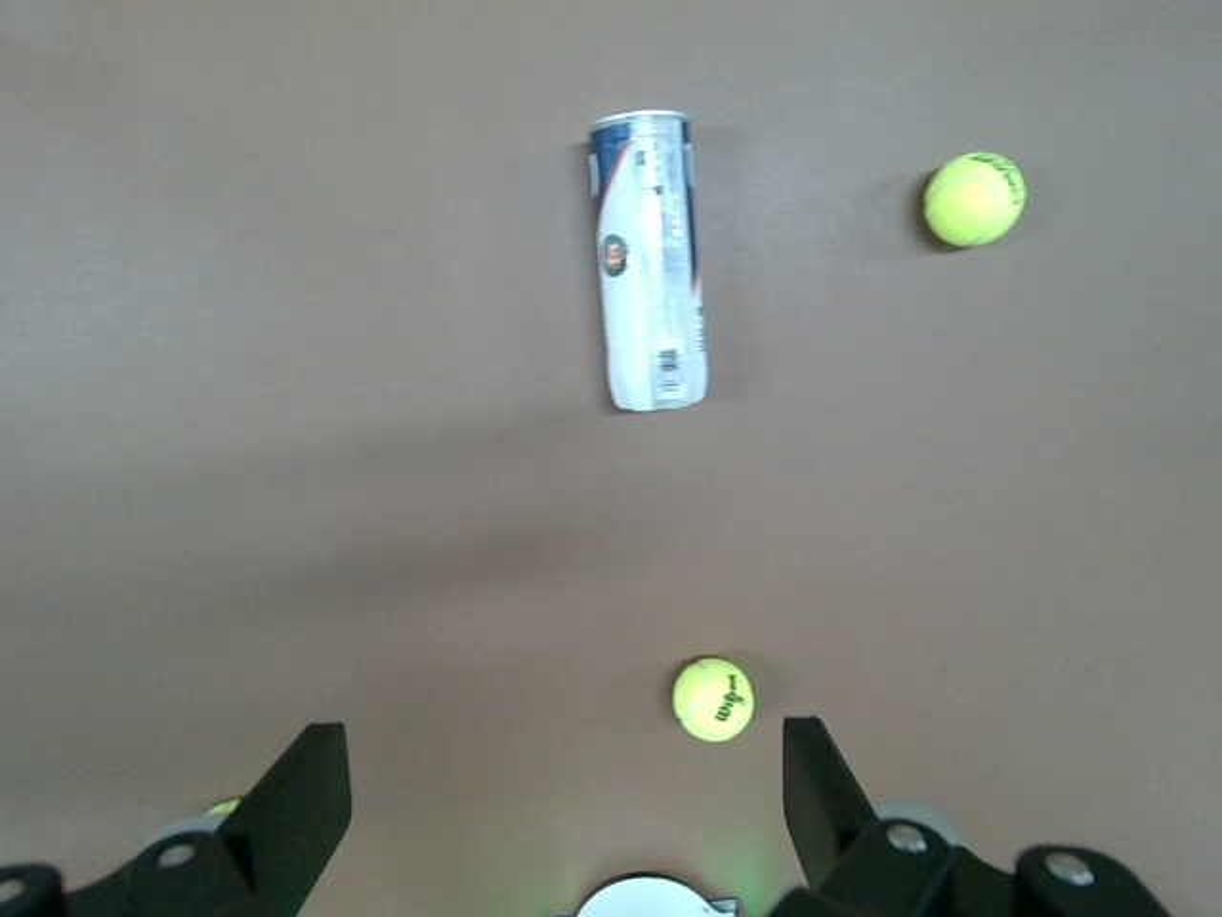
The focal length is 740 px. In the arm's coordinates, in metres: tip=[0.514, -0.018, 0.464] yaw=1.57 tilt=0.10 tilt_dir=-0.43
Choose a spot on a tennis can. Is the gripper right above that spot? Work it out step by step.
Tennis can: at (648, 260)
Going straight down, the gripper lands at: (618, 420)
Gap right in the picture ≈ 0.025 m
Gap up in the picture ≈ 0.126 m
Picture right, in the arm's axes = (cos(yaw), sin(yaw)) = (cos(1.57), sin(1.57)) = (0.001, 1.000)
Picture up, in the arm's axes = (-sin(yaw), cos(yaw)) = (-1.000, 0.001)
Move = gap right × picture right + gap up × picture up = 0.025 × (0.001, 1.000) + 0.126 × (-1.000, 0.001) = (-0.126, 0.025) m
New position = tip + move = (0.514, -0.018) + (-0.126, 0.025) = (0.388, 0.007) m
Length of the move = √((-0.126)² + 0.025²) = 0.128 m
Lined up (within 0.02 m)? 0.128 ≥ 0.02, so no
